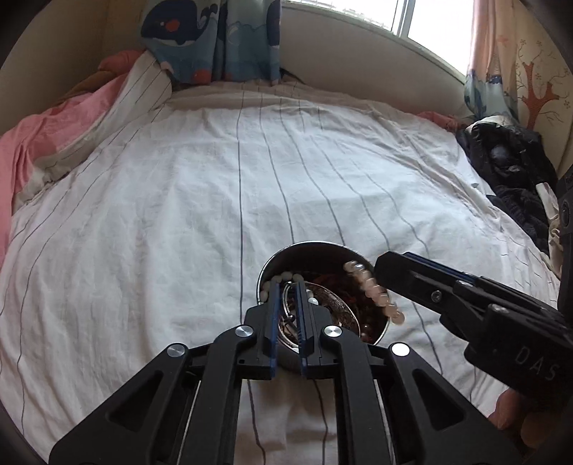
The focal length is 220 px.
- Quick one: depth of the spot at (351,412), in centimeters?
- 4.1 cm
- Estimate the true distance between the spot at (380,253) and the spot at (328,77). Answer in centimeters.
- 87.1 cm
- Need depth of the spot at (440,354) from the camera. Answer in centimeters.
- 13.8 cm
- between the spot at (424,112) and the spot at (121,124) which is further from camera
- The spot at (424,112)
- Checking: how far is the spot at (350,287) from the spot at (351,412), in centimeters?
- 12.3 cm
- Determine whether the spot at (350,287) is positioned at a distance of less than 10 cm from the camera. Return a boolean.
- False
